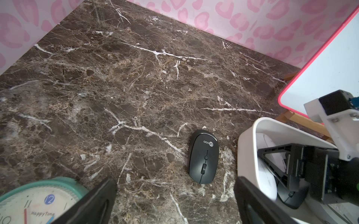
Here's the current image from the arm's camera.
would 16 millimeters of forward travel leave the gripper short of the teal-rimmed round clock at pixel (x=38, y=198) yes
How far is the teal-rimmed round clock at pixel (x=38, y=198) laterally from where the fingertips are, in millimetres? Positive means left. 167
